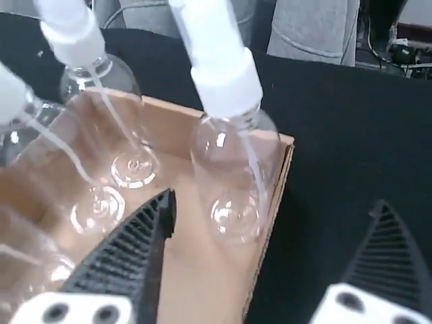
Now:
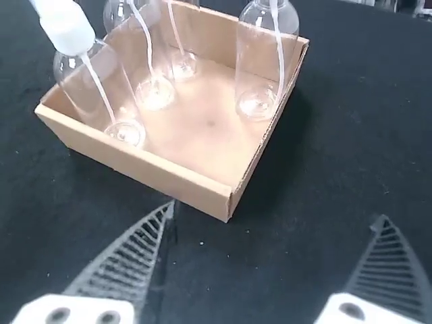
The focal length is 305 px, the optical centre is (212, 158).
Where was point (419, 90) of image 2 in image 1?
out of view
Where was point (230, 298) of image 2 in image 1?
out of view
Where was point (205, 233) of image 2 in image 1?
out of view
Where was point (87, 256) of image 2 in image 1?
out of view
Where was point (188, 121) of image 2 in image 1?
hidden
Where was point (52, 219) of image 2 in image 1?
out of view
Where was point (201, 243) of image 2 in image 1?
out of view
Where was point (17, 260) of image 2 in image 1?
out of view
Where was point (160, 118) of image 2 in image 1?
hidden
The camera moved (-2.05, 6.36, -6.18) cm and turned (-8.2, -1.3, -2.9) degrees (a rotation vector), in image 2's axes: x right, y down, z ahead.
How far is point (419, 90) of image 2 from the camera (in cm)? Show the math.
In image 1: out of view, so can't triangulate
Depth by eye ≈ 28.0 cm
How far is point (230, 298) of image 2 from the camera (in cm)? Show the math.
In image 1: out of view, so can't triangulate
Depth by eye ≈ 20.2 cm
